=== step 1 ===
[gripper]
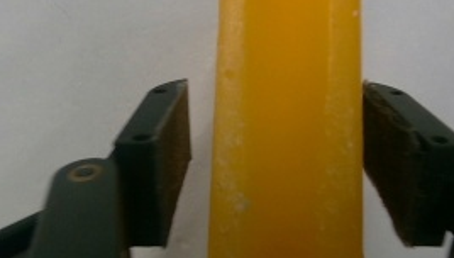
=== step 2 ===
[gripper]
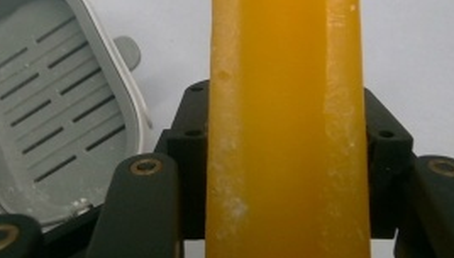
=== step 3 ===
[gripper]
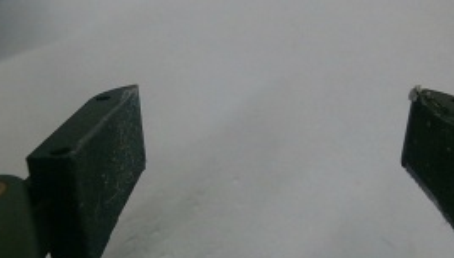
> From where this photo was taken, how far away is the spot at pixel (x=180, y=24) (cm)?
18.5 centimeters
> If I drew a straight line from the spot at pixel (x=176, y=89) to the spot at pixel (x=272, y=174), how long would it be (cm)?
5.7 centimeters
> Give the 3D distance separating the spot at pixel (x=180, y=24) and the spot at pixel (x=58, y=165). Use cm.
12.7 centimeters
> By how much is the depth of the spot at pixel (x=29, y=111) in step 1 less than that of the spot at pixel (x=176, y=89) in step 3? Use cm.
2.8 centimeters
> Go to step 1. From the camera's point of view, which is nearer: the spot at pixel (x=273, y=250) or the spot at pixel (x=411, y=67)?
the spot at pixel (x=273, y=250)
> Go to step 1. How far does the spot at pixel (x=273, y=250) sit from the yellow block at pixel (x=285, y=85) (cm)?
3.5 centimeters
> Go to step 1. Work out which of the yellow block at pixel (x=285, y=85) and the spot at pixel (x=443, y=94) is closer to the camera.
the yellow block at pixel (x=285, y=85)
